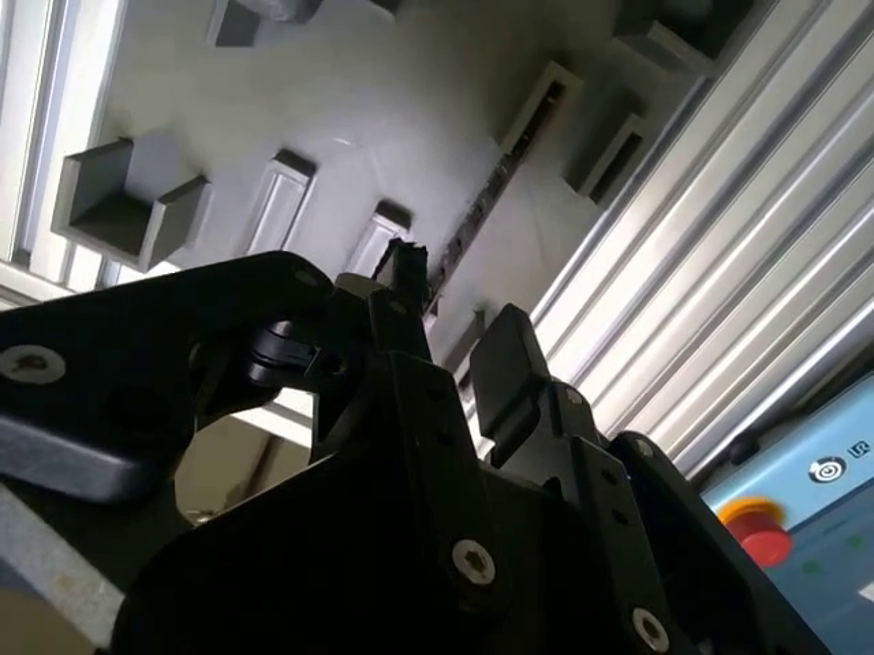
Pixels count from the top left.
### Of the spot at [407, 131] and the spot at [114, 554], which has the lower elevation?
spot at [407, 131]

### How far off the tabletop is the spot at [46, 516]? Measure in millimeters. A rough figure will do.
196

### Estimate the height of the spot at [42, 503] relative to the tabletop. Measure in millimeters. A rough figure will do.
194

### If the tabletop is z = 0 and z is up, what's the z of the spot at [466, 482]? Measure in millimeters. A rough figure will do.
182

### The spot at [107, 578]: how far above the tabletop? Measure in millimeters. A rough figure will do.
201

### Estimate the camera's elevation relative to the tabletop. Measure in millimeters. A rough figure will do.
237

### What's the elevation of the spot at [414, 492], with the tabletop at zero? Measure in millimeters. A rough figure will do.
187

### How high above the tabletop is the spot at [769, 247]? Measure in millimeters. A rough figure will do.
0

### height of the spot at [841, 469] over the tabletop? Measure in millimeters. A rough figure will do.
36

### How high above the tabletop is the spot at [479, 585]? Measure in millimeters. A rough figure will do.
198

